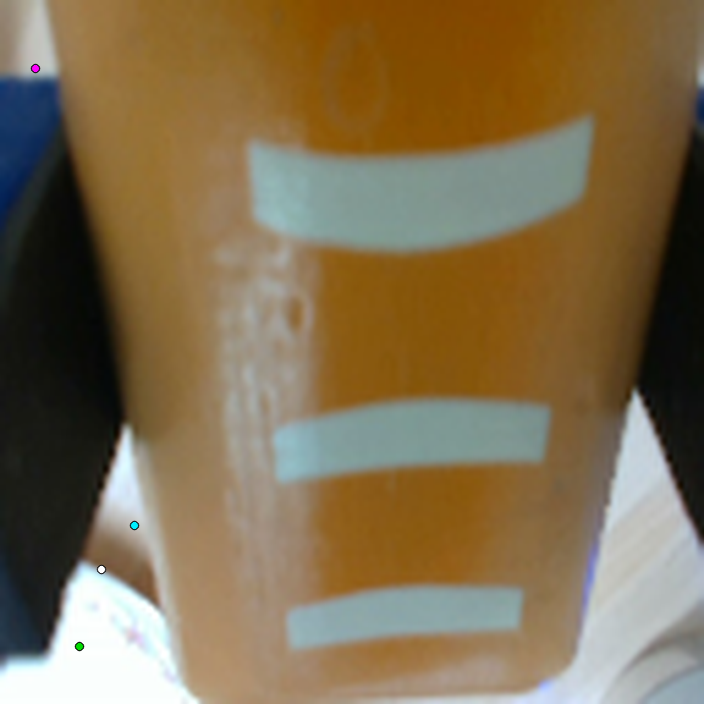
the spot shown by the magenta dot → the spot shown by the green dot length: 25.0cm.
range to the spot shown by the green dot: 41.0cm.
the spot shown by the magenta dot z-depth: 31.3cm.
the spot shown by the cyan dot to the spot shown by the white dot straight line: 2.9cm.
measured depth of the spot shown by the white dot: 39.6cm.
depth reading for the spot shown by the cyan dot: 39.1cm.
